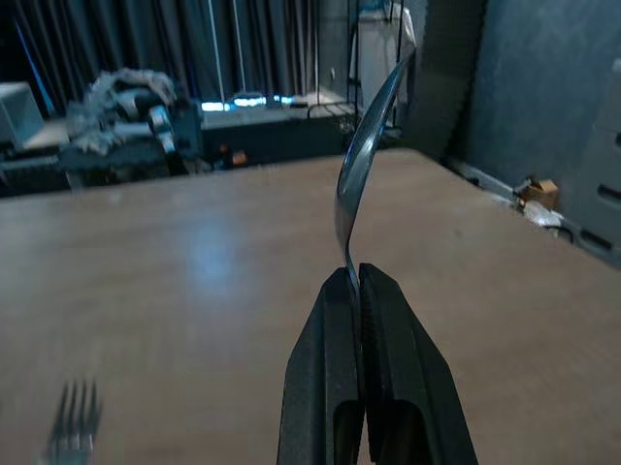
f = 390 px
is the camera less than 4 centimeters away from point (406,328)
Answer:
Nope.
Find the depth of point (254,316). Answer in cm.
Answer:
30.4 centimeters.
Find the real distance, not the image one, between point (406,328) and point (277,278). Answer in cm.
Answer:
27.4 centimeters.
